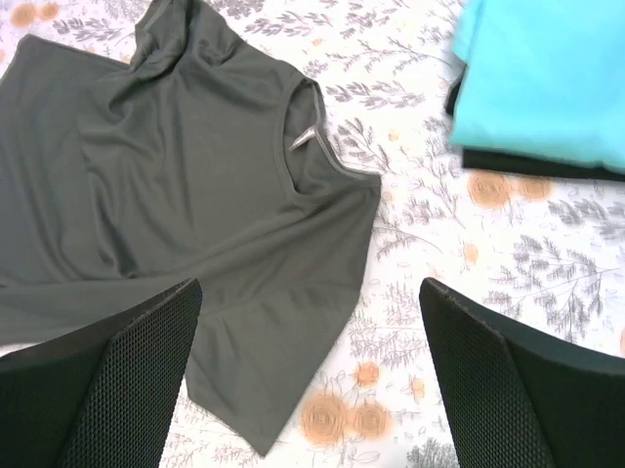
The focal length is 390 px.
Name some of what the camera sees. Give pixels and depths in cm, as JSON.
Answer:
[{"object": "grey shirt", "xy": [176, 185], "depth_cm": 42.2}]

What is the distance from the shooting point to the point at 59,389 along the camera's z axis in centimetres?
6.7

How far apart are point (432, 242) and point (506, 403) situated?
0.290 m

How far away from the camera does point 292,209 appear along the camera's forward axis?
39.2 cm

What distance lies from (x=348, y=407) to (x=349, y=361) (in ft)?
0.129

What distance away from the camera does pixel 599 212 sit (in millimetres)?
344

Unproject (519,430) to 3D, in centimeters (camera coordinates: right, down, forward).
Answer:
(4.2, 3.9, 7.8)

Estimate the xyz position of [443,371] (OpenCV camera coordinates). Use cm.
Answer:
(4.2, 4.3, 12.3)

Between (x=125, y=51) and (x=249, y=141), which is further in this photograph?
(x=125, y=51)

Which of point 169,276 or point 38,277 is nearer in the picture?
point 169,276

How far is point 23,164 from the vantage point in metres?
0.465

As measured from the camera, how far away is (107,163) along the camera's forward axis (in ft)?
1.456

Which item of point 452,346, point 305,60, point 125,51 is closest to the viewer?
point 452,346

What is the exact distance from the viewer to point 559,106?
325 millimetres

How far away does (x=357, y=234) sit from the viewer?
37.5 cm

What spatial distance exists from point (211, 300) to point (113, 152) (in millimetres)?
218

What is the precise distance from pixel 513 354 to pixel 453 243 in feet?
0.961

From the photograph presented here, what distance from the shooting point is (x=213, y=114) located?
436 mm
